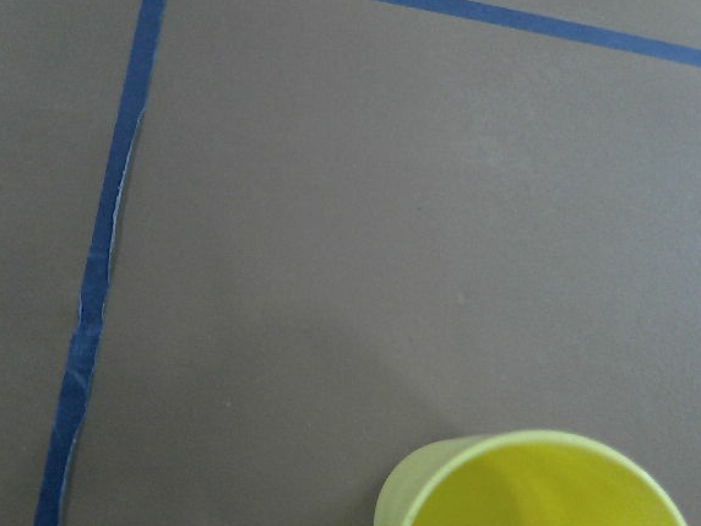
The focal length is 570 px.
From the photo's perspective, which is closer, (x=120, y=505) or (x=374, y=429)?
(x=120, y=505)

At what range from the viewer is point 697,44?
11.39 inches

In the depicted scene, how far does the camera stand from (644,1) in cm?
28.9

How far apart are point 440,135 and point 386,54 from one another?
1.73 inches

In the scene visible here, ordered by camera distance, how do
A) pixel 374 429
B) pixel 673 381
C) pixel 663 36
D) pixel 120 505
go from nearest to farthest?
pixel 120 505, pixel 374 429, pixel 673 381, pixel 663 36

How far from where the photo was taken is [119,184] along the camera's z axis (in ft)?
0.717

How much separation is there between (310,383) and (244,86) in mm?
125

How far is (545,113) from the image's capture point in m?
0.263

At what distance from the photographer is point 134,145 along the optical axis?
0.733ft

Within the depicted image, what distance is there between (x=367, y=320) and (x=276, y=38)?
0.127m

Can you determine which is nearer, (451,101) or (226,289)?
(226,289)

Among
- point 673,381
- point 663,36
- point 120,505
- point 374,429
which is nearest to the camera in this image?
point 120,505

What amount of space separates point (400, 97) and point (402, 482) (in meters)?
0.158

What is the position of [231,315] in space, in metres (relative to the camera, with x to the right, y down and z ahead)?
(-0.045, 0.020, 0.216)

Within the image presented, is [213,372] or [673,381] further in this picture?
[673,381]

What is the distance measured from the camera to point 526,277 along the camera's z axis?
0.243m

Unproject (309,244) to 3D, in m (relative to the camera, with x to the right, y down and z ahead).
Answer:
(-0.016, -0.007, 0.228)

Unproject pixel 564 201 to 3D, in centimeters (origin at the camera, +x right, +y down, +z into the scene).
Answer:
(9.5, -2.7, 25.5)

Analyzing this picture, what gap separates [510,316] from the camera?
0.238m

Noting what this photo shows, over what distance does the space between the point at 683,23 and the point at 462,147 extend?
145 millimetres

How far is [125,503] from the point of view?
0.640 feet

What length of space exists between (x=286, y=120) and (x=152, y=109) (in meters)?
0.054

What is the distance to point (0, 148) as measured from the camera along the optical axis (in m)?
0.213
